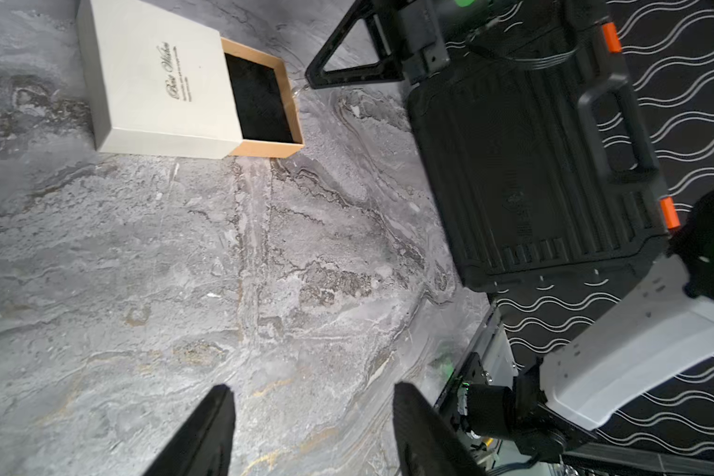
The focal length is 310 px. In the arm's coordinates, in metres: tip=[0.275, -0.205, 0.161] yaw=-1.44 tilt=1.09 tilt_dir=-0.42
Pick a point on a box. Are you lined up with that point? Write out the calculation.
Box: pixel (171, 106)
Where the gripper would land if lowered straight down: (141, 382)
Gap right in the picture ≈ -0.025 m (as if seen from straight overhead; perspective puts the point's pixel right of the landing spot)
Gap up in the picture ≈ 0.160 m
Picture right, in the arm's axes = (cos(yaw), sin(yaw)) = (cos(-1.44), sin(-1.44)) = (0.130, -0.991)
Picture up, in the arm's axes = (-sin(yaw), cos(yaw)) = (0.991, 0.130)
Move = gap right * picture right + gap up * picture up = -0.025 * (0.130, -0.991) + 0.160 * (0.991, 0.130) = (0.155, 0.046) m
Goal = tip + move = (0.275, -0.205) + (0.155, 0.046) = (0.430, -0.159) m
Distance to move = sqrt(0.155^2 + 0.046^2) = 0.162 m
Lined up (within 0.02 m)? 0.162 >= 0.02, so no
